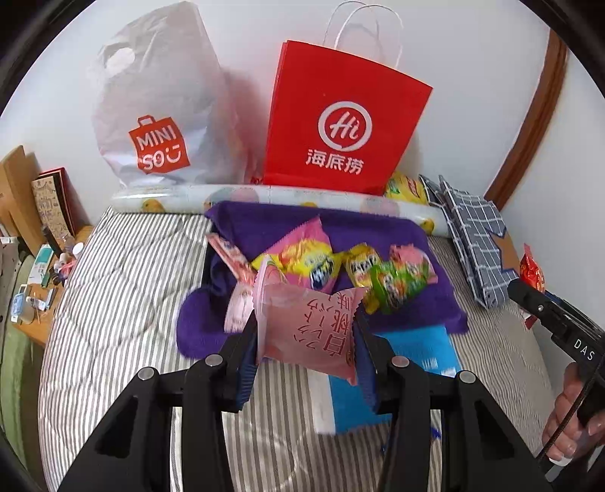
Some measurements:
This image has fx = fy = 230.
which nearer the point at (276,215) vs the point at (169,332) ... the point at (169,332)
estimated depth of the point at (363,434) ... 7.2 inches
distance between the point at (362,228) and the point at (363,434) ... 11.9 inches
